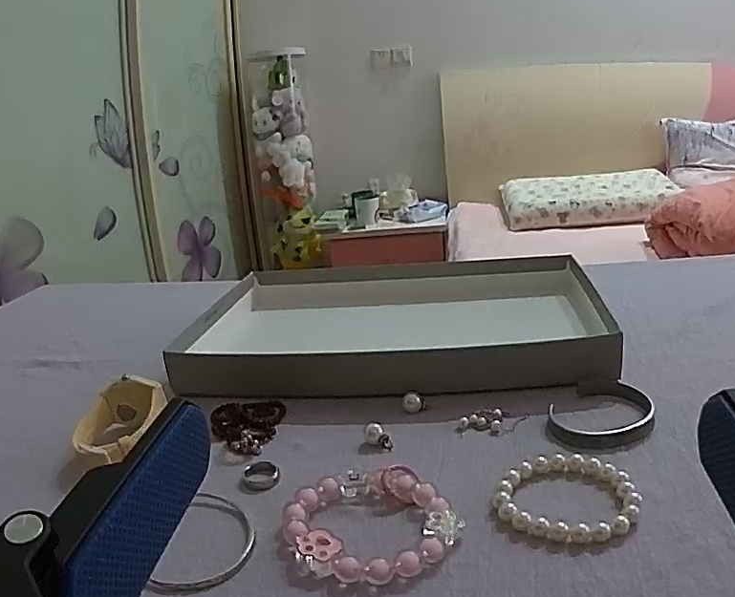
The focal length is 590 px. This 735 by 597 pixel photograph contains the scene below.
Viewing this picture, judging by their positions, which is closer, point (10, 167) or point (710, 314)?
point (710, 314)

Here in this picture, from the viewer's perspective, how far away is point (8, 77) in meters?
1.107

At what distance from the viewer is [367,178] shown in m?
2.496

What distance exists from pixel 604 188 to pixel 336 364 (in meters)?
1.892

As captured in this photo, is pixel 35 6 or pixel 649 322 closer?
pixel 649 322

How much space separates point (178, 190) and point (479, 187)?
3.920ft

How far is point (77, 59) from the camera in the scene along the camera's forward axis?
137.9 centimetres

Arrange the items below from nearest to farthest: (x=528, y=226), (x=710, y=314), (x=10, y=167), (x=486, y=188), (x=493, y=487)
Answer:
(x=493, y=487)
(x=710, y=314)
(x=10, y=167)
(x=528, y=226)
(x=486, y=188)

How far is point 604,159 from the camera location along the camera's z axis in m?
2.236

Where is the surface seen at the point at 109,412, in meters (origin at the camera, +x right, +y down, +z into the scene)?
(-0.179, 0.081, 0.376)

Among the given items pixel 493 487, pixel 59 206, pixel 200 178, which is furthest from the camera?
pixel 200 178

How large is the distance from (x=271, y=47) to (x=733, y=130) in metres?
2.010

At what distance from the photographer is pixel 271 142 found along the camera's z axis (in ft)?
7.587

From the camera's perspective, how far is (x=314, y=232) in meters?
2.343

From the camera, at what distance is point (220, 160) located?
2.309 m

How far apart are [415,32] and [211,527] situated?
2349 mm

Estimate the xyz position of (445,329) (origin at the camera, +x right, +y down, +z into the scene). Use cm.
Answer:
(6.7, 2.6, 50.4)

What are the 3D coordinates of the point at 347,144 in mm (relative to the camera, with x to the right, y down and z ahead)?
(-93, -651, 2465)

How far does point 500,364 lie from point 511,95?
2110mm

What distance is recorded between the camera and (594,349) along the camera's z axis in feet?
1.198

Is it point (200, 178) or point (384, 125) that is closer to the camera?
point (200, 178)

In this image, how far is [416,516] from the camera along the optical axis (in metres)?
0.279

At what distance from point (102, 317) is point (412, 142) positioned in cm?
197.5
